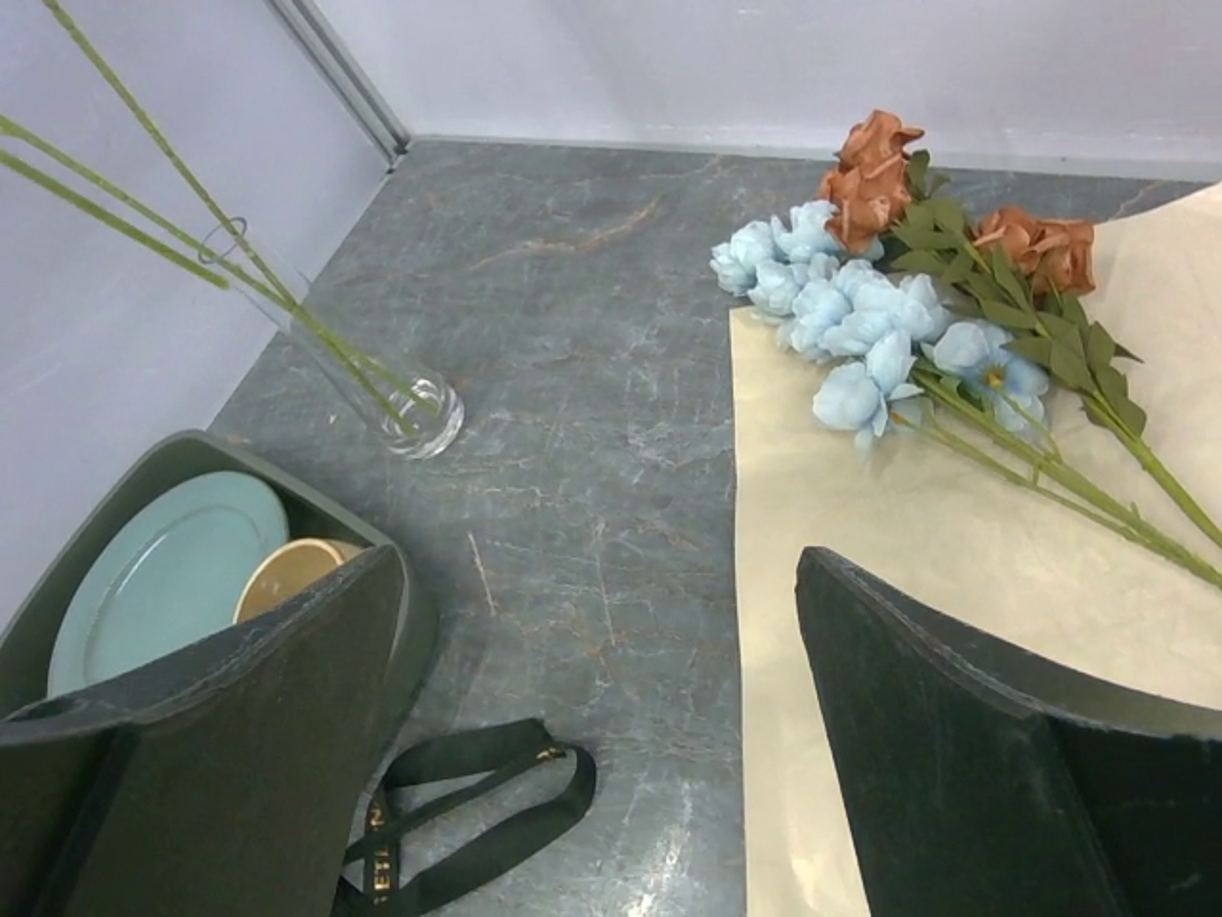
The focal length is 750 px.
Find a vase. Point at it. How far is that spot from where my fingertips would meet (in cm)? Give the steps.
Where the fingertips would meet: pixel (598, 564), depth: about 14.9 cm
Vase: pixel (405, 402), depth: about 56.0 cm
Ahead = object depth - fingertip depth = 56.0 - 14.9 = 41.1 cm
Right of the fingertips: about -15.0 cm
Down from the fingertips: about -6.4 cm
Straight-line distance = sqrt(ahead^2 + right^2 + down^2) = sqrt(41.1^2 + (-15.0)^2 + (-6.4)^2) = 44.2 cm
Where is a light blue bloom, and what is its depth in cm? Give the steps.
Position in the image: (969, 352)
Edges: (949, 328), (1044, 414)
Apparent span = sqrt((1044 - 949)^2 + (414 - 328)^2) = 128 px
Real span: about 7.1 cm
Distance = focal length * real span / apparent span = 750 * 7.1 / 128 = 41.6 cm
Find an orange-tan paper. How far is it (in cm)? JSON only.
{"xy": [1007, 562], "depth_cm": 38.2}
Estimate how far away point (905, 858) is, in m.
0.096
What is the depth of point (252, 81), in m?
0.734
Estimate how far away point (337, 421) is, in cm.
64.2
